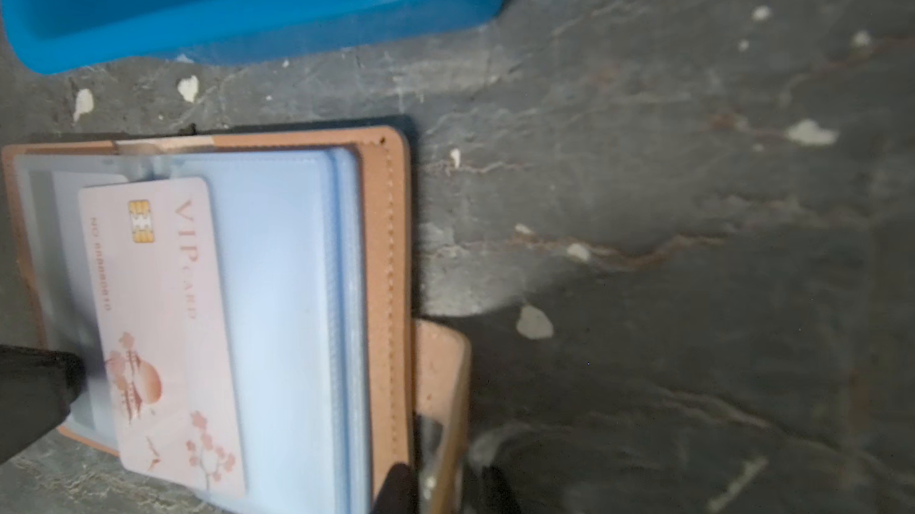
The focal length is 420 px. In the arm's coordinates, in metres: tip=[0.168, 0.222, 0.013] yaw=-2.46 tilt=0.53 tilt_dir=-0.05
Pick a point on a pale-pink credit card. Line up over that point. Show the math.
Pale-pink credit card: at (159, 326)
Going straight down, the gripper lands at: (452, 485)
Gap right in the picture ≈ -0.087 m
Gap up in the picture ≈ 0.026 m
Picture right, in the arm's axes = (cos(yaw), sin(yaw)) = (cos(-2.46), sin(-2.46)) = (-0.777, -0.630)
Picture up, in the arm's axes = (-sin(yaw), cos(yaw)) = (0.630, -0.777)
Move = gap right · picture right + gap up · picture up = -0.087 · (-0.777, -0.630) + 0.026 · (0.630, -0.777) = (0.084, 0.035) m
Target = tip + move = (0.168, 0.222) + (0.084, 0.035) = (0.252, 0.257) m
Length of the move = √(0.084² + 0.035²) = 0.091 m
Already lined up (within 0.02 m)? 0.091 ≥ 0.02, so no
